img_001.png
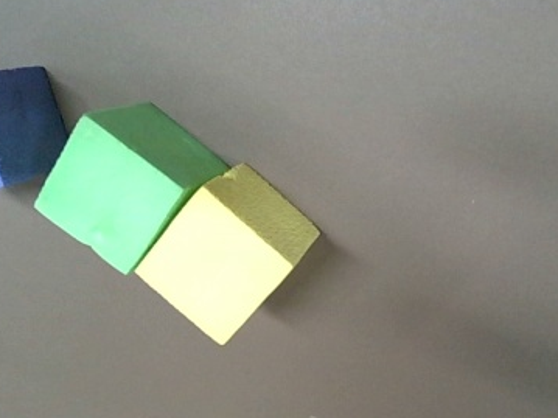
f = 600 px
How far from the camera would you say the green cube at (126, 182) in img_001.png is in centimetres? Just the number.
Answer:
30.4
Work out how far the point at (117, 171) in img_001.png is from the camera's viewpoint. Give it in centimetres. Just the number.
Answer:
30.4
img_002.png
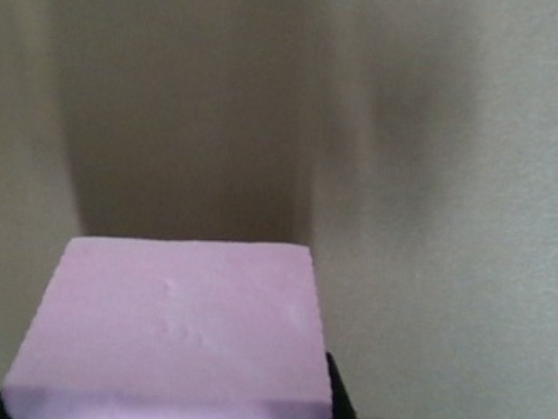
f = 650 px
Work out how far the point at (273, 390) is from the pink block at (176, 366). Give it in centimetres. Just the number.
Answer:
2.0
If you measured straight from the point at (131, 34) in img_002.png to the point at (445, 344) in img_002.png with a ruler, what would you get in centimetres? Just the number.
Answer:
12.4
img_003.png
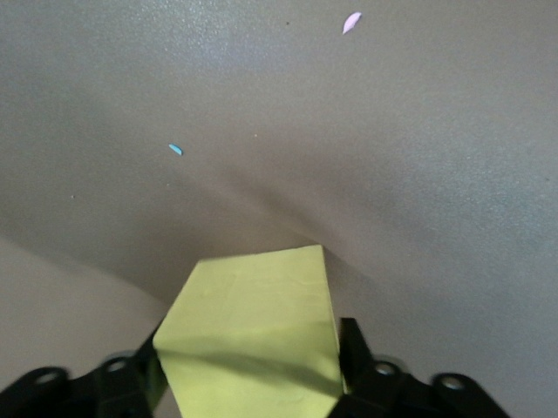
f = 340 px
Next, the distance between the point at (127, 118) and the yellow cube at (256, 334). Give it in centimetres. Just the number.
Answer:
11.1
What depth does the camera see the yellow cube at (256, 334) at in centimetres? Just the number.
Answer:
11.2
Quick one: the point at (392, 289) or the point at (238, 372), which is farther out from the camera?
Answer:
point at (392, 289)
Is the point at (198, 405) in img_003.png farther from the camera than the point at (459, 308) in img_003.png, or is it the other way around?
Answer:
point at (459, 308) in img_003.png
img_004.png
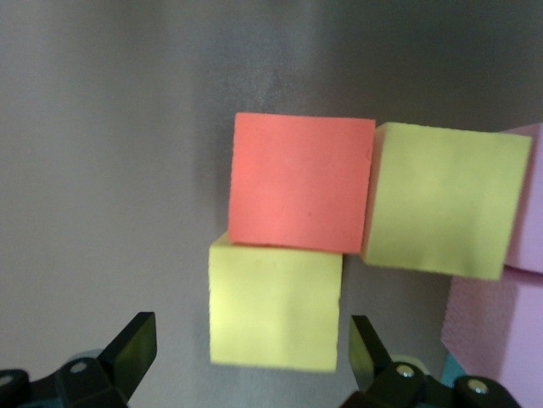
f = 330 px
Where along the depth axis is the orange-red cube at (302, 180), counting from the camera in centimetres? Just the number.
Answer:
14.6
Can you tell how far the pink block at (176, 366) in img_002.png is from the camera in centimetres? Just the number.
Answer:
13.3
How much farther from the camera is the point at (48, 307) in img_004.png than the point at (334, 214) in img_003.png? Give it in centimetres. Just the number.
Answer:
7.0
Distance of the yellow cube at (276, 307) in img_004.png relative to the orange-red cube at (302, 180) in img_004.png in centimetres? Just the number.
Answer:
6.1
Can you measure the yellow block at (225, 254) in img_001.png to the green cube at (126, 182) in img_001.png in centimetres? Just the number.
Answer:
5.9
